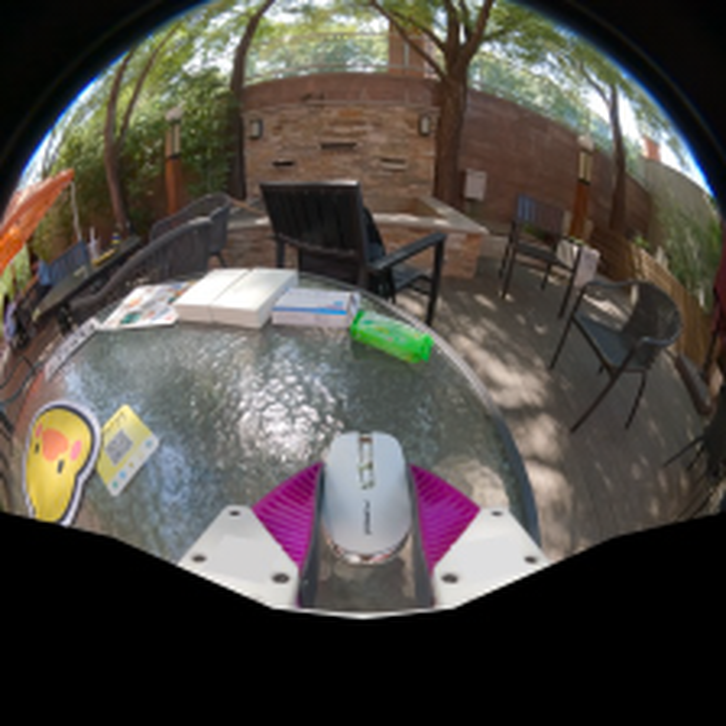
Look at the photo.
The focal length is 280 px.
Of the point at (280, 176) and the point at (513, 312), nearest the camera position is the point at (513, 312).
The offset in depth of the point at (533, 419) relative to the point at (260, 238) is -2.8 feet.
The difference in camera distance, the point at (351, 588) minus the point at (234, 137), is -7.8 feet.
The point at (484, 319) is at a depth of 5.8 feet.
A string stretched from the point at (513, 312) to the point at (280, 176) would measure 11.1 feet.
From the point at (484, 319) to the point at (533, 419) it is 2.8 feet.
